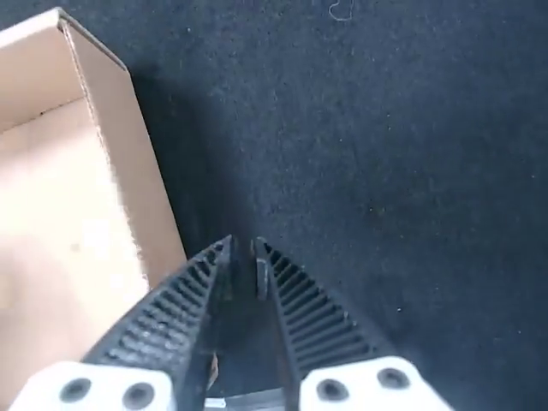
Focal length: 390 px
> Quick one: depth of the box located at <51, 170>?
Roughly 19.4 cm.
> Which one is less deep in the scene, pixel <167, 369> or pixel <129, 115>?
Pixel <167, 369> is in front.
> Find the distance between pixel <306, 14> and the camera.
17.9 cm or so.
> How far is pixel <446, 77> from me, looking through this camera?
Its depth is about 16.8 cm.
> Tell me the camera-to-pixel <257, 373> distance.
17.5 cm.
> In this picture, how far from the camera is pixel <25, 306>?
About 19.2 cm from the camera.
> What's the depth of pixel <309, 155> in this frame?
Approximately 17.6 cm.
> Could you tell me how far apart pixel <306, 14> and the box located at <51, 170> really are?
Straight line: 14.4 cm.
